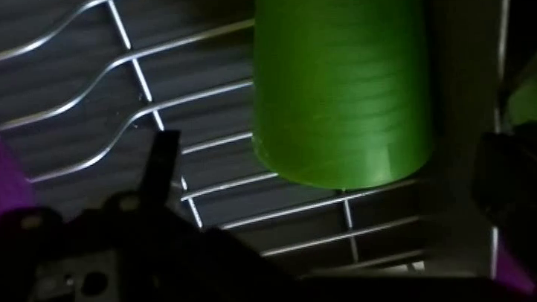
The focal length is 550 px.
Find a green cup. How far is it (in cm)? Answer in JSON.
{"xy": [341, 70], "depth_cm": 19.1}
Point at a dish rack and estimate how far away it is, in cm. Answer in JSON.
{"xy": [398, 225], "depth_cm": 33.6}
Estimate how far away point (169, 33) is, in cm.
25.5
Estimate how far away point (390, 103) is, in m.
0.193
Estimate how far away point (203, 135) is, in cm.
28.9
